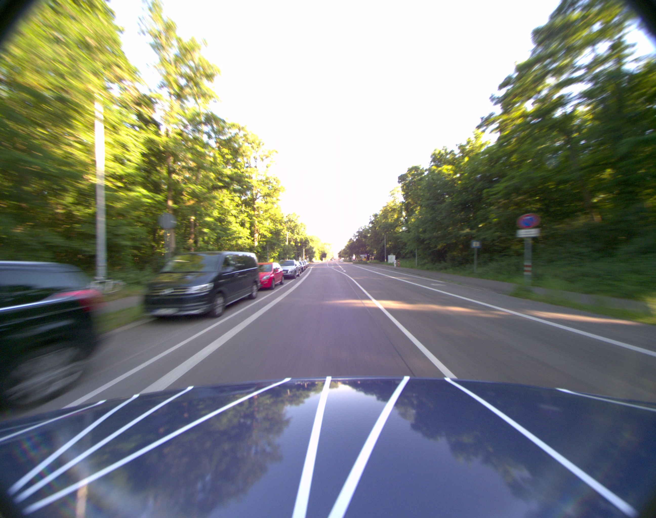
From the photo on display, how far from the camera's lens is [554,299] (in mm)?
8334

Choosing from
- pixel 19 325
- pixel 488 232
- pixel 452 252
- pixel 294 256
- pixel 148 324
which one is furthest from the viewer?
pixel 294 256

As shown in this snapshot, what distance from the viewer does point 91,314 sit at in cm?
330

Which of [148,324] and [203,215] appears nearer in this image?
[148,324]

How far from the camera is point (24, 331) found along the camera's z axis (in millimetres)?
2545

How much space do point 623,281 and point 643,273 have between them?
0.82 metres

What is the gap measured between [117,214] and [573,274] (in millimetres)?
24235

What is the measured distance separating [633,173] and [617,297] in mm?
8026

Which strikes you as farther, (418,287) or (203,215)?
(203,215)

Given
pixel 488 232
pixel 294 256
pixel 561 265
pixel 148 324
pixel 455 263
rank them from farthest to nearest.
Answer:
pixel 294 256, pixel 455 263, pixel 488 232, pixel 561 265, pixel 148 324

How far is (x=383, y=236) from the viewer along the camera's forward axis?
68896 millimetres

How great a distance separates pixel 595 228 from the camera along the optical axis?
13.2m

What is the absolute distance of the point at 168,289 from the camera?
229 inches

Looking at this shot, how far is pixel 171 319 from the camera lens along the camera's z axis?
5431mm

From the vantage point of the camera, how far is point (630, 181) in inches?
474

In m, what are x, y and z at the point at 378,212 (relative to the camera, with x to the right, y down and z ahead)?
(14.79, -14.57, 69.01)

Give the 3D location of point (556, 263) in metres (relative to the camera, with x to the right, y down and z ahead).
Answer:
(13.69, 0.12, 13.90)

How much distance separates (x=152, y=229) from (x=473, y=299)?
24664mm

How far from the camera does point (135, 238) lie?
13206 millimetres

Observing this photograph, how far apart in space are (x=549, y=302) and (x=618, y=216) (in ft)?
28.0

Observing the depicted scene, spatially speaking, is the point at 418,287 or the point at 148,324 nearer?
the point at 148,324

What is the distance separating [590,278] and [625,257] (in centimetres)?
203

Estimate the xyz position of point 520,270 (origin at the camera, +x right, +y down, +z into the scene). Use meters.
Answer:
(12.53, 0.59, 15.07)
